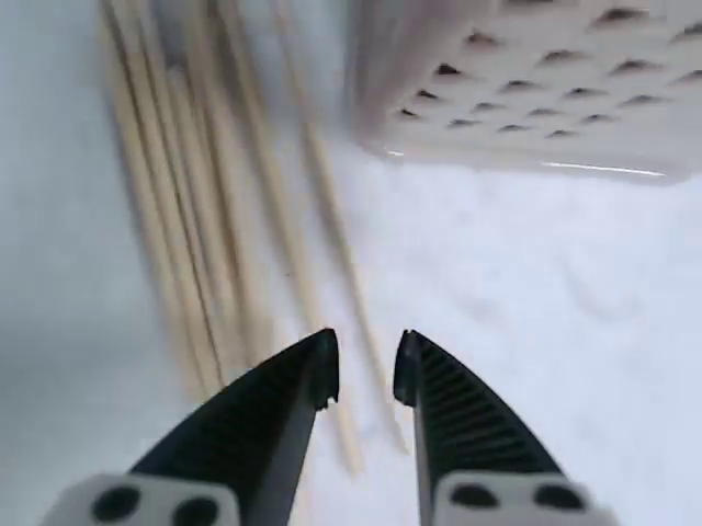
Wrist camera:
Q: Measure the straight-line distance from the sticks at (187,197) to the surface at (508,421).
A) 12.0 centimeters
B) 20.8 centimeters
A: A)
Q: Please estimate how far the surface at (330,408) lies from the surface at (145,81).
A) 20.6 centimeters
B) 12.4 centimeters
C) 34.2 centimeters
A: B)
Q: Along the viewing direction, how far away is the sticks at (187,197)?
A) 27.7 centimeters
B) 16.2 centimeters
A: B)
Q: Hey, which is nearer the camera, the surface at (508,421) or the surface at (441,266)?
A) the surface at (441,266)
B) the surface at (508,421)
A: B)
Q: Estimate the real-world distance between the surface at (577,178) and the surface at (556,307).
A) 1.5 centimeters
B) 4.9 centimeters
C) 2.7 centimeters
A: B)
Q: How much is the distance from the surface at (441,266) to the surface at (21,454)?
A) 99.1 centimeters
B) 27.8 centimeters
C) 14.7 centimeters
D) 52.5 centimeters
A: C)
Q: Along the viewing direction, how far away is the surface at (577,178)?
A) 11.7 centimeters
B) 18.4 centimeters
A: B)
